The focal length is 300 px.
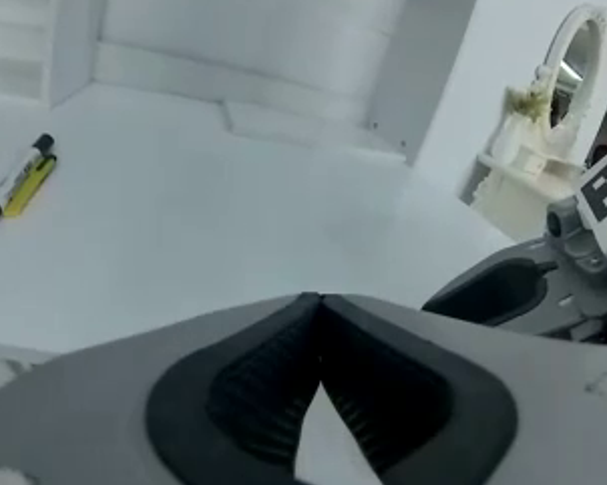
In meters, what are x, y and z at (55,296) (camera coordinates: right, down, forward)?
(-0.158, 0.045, 0.173)

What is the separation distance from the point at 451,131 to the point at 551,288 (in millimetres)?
956

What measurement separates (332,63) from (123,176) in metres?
0.588

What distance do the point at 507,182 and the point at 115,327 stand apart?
1.243m

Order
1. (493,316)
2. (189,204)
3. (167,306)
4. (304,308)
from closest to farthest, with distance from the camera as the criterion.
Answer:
(304,308), (167,306), (493,316), (189,204)

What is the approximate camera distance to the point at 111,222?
24.2 cm

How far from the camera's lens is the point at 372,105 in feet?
2.485

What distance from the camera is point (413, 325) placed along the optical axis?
87mm

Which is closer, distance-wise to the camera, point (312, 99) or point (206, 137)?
point (206, 137)

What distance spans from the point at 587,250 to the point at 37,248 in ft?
1.204

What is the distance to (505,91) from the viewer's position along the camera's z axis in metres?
0.926

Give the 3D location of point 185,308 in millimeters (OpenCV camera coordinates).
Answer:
(-79, 47, 208)

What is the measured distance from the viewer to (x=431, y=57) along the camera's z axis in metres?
0.556

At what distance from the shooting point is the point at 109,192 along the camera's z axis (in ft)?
0.886

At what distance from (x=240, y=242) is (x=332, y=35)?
0.608 meters

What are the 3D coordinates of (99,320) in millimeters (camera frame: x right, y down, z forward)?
(-124, 55, 176)

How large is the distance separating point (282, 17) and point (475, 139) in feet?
2.856

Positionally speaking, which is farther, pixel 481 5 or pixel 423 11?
pixel 423 11

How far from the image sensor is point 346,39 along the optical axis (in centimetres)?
62.8

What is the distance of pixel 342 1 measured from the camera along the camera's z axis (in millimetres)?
561

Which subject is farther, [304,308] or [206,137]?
[206,137]

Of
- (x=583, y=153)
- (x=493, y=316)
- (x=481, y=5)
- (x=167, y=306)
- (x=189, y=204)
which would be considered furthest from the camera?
(x=583, y=153)

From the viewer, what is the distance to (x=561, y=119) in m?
1.242
